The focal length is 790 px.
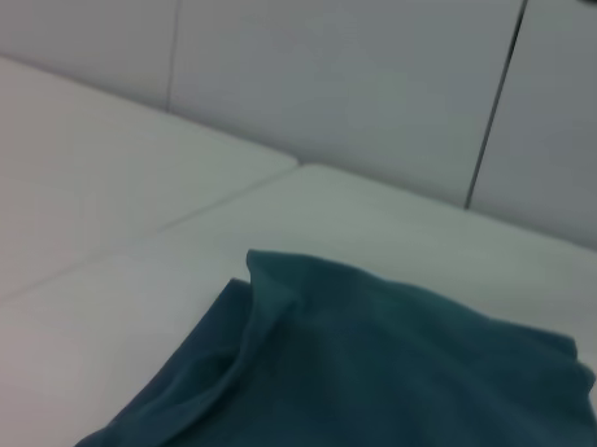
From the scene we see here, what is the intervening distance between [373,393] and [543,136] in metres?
0.485

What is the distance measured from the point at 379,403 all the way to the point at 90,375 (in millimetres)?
172

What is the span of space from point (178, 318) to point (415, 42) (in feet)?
1.455

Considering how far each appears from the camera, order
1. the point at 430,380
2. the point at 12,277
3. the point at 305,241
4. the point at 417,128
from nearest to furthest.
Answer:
the point at 430,380, the point at 12,277, the point at 305,241, the point at 417,128

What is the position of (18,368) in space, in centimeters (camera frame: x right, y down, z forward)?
(-15.6, 8.1, 44.7)

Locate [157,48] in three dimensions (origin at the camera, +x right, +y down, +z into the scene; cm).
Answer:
(-17.1, -21.4, 96.9)

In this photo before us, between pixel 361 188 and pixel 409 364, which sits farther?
pixel 361 188

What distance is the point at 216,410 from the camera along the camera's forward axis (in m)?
0.378

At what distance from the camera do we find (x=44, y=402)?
42.5cm

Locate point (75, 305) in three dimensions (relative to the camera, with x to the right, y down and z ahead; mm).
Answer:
(-145, 53, 520)

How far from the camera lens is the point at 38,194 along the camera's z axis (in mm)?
673

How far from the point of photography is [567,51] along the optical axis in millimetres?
761

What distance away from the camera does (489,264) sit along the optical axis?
70.0cm

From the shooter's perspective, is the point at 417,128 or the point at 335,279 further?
the point at 417,128

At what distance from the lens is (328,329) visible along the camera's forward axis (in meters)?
0.424

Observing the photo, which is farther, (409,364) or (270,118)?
(270,118)

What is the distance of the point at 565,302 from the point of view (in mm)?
652

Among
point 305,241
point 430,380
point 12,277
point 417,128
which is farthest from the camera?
point 417,128

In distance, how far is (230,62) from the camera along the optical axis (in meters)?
0.932

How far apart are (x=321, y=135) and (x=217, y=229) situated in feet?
0.893

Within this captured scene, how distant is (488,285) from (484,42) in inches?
10.83

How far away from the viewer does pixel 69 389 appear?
0.438m

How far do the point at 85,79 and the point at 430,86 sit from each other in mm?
455
